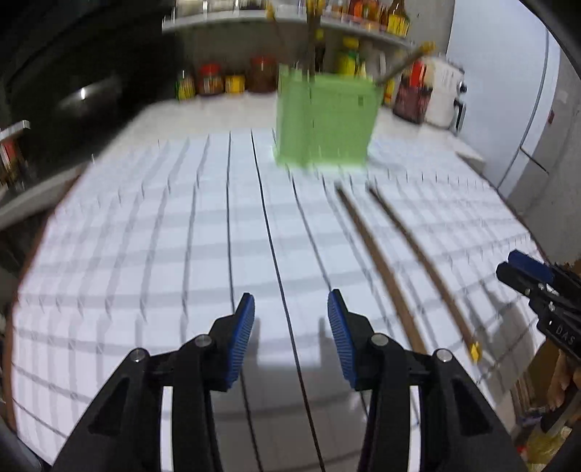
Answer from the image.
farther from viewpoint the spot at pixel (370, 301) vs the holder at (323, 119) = The holder at (323, 119).
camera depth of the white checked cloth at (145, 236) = 0.197 m.
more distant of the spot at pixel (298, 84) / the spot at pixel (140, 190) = The spot at pixel (140, 190).
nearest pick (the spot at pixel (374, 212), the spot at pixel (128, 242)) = The spot at pixel (128, 242).
